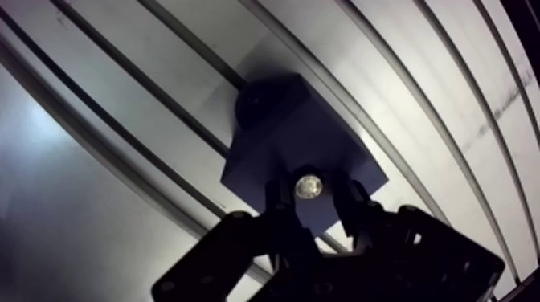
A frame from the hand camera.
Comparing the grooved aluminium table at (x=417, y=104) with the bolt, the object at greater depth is the grooved aluminium table.
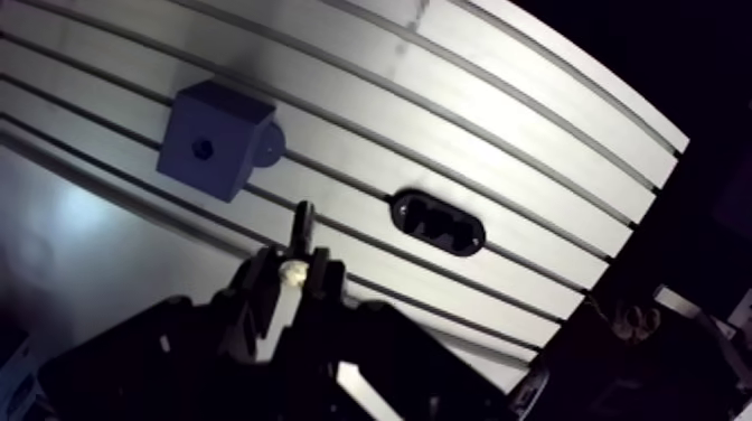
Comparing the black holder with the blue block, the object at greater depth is the black holder.
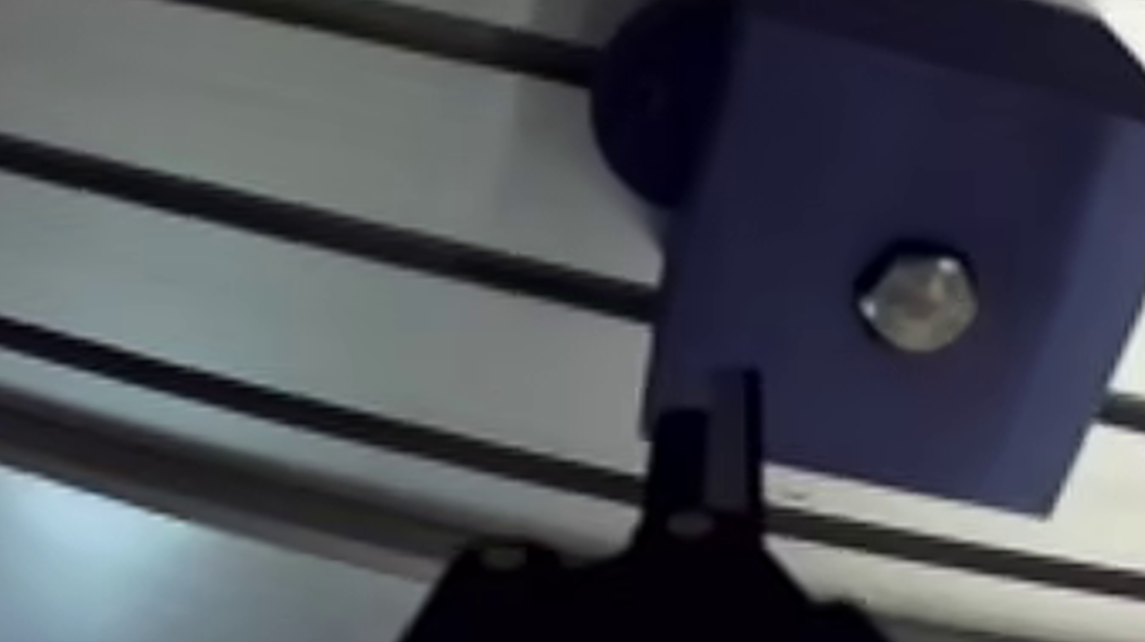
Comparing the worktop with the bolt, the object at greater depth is the worktop.
